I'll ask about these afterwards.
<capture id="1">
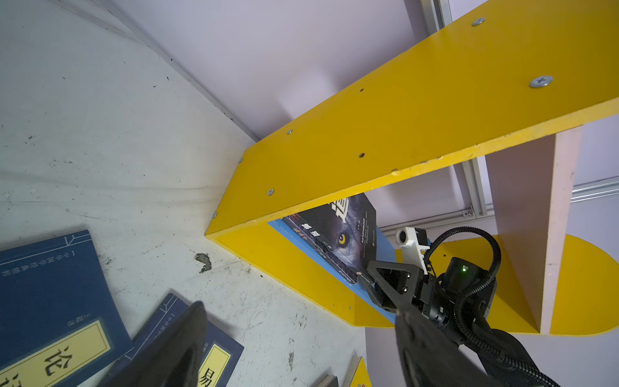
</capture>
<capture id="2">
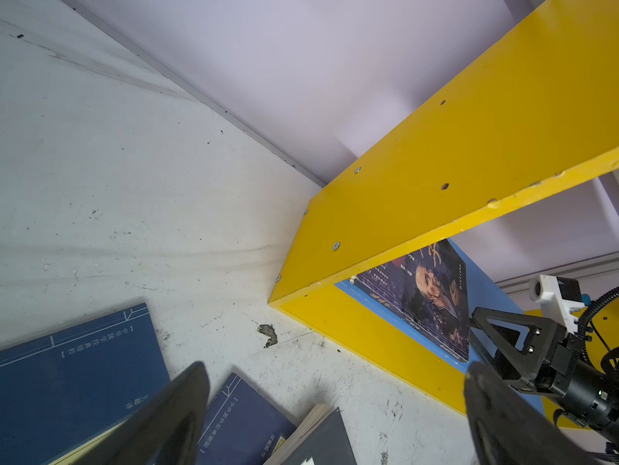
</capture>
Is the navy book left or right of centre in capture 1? left
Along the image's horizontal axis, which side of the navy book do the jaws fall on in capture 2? right
